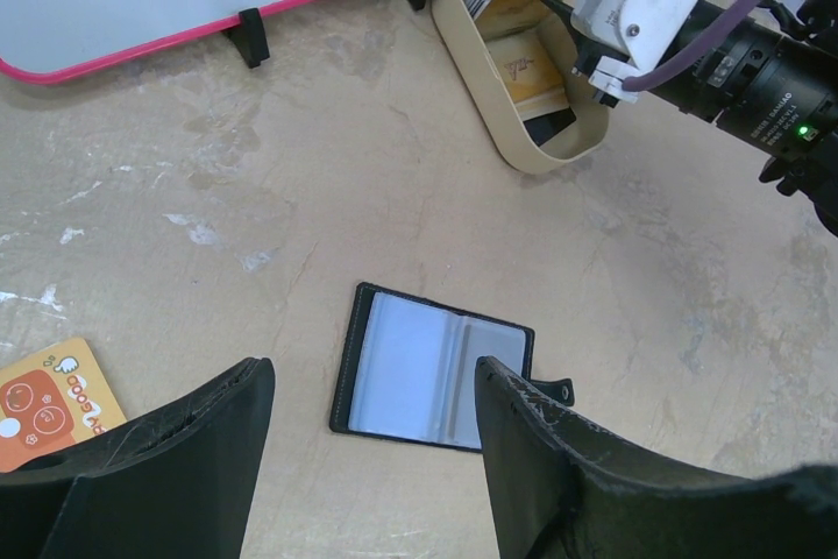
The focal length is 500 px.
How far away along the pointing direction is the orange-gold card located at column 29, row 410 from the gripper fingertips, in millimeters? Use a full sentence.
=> The remaining forward travel before the fingers are even with the orange-gold card located at column 29, row 410 is 46 millimeters.
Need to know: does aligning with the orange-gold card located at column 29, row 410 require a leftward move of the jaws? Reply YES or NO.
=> YES
